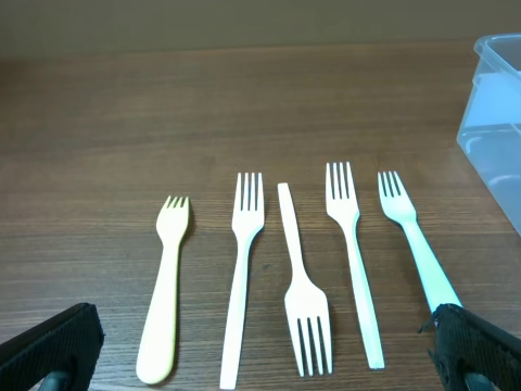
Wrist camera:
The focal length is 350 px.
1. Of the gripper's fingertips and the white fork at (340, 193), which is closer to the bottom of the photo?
The gripper's fingertips.
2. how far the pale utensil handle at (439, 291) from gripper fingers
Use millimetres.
186 mm.
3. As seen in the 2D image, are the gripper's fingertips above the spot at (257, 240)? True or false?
False.
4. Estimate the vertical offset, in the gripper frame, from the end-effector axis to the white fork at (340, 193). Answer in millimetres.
65 mm down.
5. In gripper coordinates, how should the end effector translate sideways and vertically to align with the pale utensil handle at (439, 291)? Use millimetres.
115 mm to the right; 90 mm down.
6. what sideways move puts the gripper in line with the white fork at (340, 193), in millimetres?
63 mm to the right.
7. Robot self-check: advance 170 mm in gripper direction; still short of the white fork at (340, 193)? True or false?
True.
